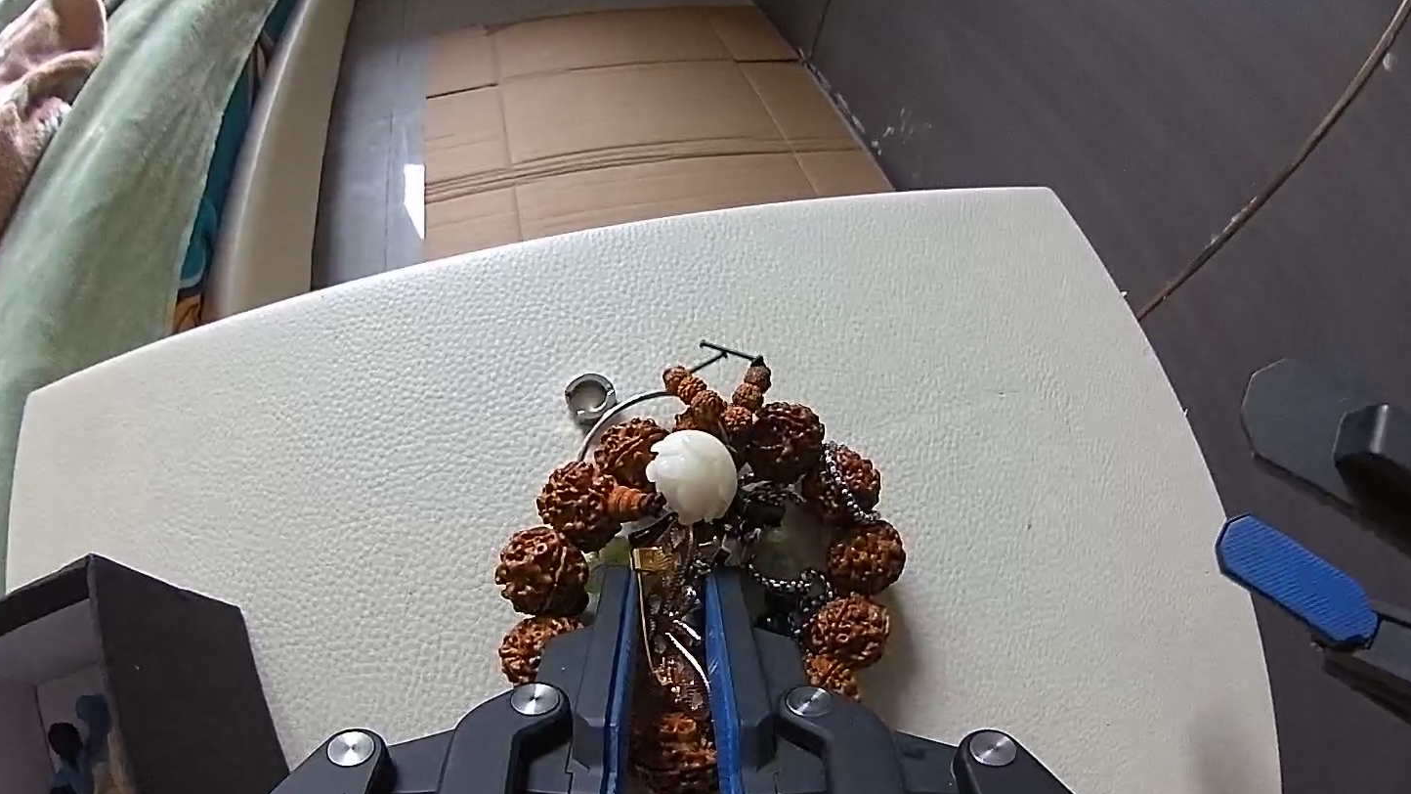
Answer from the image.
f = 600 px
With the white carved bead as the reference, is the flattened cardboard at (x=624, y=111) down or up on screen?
Up.
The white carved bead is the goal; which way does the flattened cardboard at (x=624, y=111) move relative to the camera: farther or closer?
Closer.
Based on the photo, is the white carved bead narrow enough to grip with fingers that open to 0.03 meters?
Yes.
